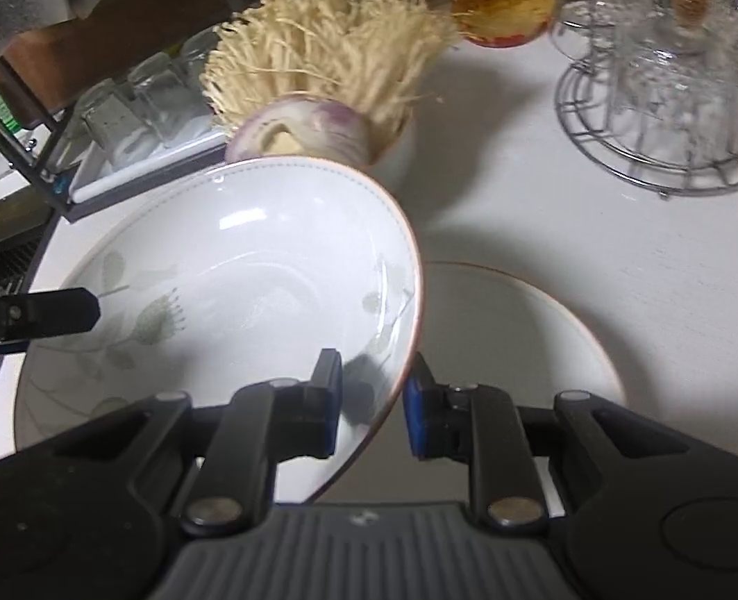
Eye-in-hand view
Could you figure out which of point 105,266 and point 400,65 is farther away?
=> point 400,65
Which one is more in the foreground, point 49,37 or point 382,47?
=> point 382,47
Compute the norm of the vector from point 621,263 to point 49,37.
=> 0.549 m
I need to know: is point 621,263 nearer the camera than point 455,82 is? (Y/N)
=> Y
